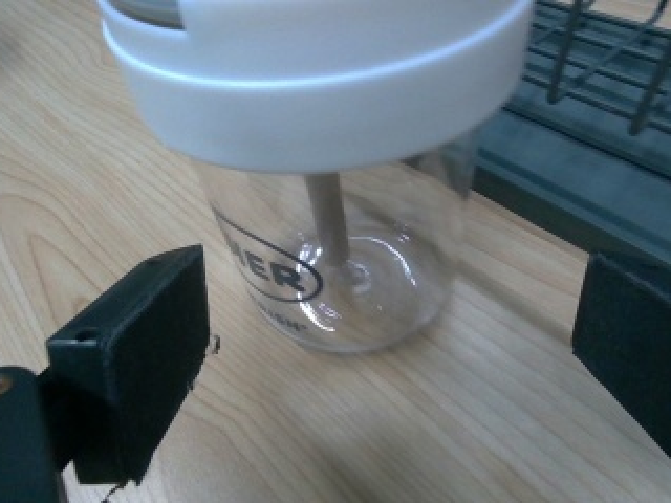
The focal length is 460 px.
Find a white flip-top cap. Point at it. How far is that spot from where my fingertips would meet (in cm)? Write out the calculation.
Where the fingertips would meet: pixel (381, 277), depth ≈ 11.2 cm
White flip-top cap: pixel (286, 86), depth ≈ 6.7 cm
Ahead = object depth - fingertip depth = 6.7 - 11.2 = -4.5 cm
Right of the fingertips ≈ -1.7 cm
Down from the fingertips ≈ -3.1 cm
Distance = √(ahead² + right² + down²) = √((-4.5)² + (-1.7)² + (-3.1)²) = 5.7 cm
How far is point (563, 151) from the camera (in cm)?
17.6
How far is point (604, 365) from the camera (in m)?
0.085
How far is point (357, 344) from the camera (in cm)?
13.7
